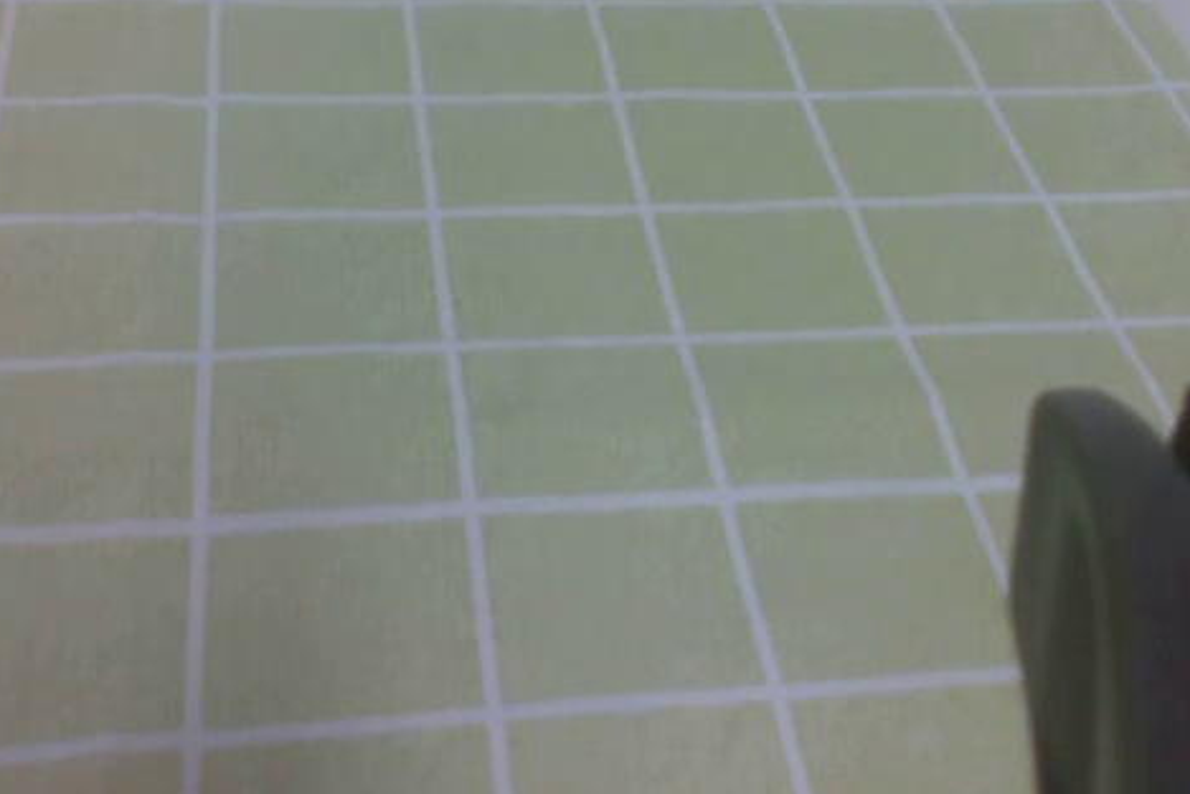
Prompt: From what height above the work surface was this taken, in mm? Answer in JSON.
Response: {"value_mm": 231}

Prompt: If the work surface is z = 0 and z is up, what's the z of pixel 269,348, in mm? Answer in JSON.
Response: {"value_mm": 0}

